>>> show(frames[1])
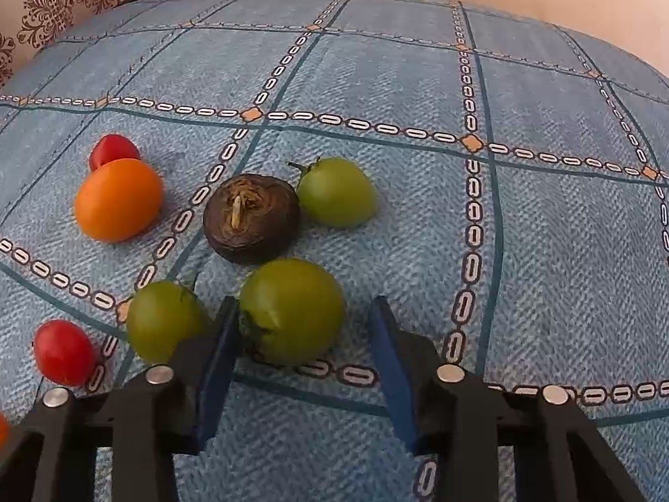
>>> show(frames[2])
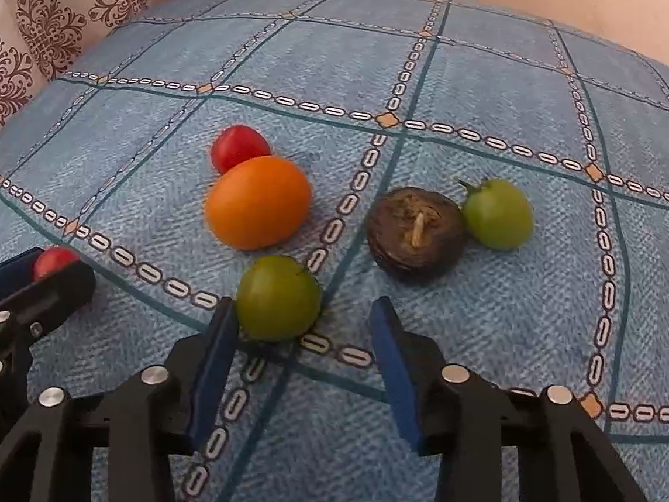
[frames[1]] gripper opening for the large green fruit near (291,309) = 0.032m
